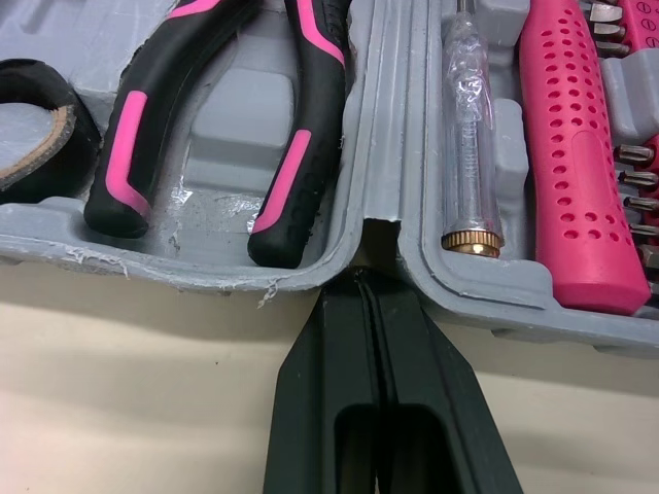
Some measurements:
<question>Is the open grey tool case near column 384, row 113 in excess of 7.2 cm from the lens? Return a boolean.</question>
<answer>True</answer>
